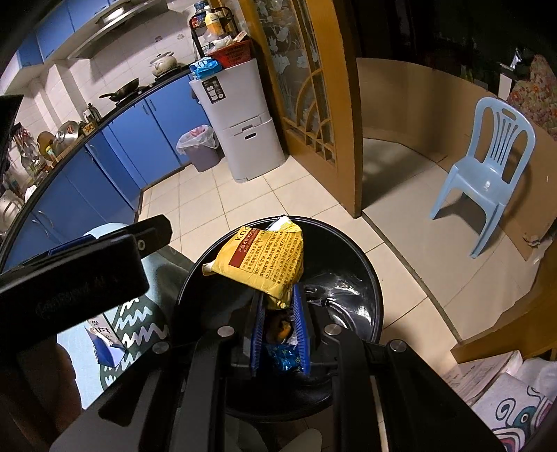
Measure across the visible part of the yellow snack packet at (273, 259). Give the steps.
Physical size ≈ 4.7 cm
Edge pixels: (231, 238), (301, 274)
Apparent size = √((301 - 231)² + (274 - 238)²) = 79 px
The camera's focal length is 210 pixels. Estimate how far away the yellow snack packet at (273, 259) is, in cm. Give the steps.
Distance = focal length × physical size / apparent size = 210 × 4.7 / 79 = 12.5 cm
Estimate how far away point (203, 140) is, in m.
1.340
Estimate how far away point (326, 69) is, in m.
0.499
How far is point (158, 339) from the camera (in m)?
0.163
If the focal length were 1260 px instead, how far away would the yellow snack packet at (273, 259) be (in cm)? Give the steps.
Distance = focal length × physical size / apparent size = 1260 × 4.7 / 79 = 75.0 cm
